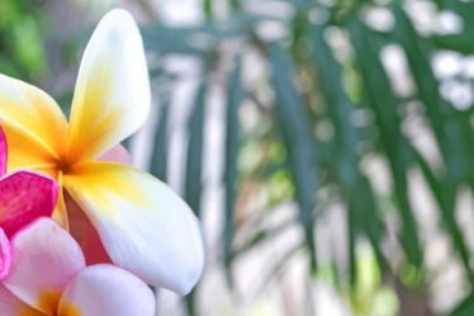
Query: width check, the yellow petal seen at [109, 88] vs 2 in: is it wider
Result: Nope.
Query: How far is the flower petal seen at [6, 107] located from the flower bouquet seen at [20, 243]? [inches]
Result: 1.7
